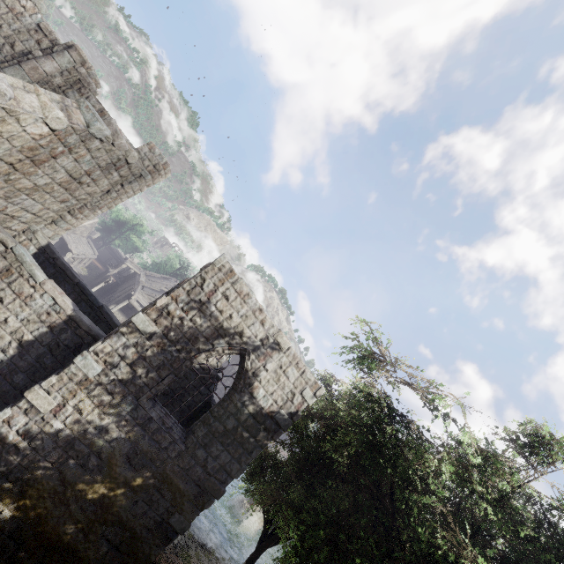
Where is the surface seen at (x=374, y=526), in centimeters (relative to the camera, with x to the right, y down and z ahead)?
(283, 753, 868)

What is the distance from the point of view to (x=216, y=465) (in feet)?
29.1

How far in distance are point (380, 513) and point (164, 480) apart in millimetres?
6973

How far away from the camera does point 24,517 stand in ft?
23.7

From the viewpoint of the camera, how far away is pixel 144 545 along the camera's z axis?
8.15 m

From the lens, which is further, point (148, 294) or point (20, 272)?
point (148, 294)

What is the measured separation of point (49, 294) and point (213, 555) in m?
20.2

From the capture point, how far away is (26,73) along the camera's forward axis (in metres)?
11.2

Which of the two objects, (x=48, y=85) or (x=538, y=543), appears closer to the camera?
(x=538, y=543)

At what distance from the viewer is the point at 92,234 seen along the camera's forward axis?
216ft

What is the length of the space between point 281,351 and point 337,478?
13.4 ft

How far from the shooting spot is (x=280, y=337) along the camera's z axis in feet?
31.8

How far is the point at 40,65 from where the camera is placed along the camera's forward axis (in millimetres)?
11375

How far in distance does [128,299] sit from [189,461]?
27916 millimetres

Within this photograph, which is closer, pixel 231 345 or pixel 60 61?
pixel 231 345

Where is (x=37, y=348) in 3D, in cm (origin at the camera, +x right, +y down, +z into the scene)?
(-728, 198, 840)

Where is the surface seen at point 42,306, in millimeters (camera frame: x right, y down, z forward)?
(-7179, 727, 8461)

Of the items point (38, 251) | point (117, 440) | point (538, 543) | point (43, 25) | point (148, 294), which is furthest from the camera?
point (148, 294)

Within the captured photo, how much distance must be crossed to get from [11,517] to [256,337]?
760 cm

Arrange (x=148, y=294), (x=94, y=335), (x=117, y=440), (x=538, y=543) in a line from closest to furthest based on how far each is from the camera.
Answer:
(x=538, y=543), (x=117, y=440), (x=94, y=335), (x=148, y=294)

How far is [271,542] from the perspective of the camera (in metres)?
12.5

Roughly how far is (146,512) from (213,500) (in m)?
1.91

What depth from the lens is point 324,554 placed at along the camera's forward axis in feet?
24.4
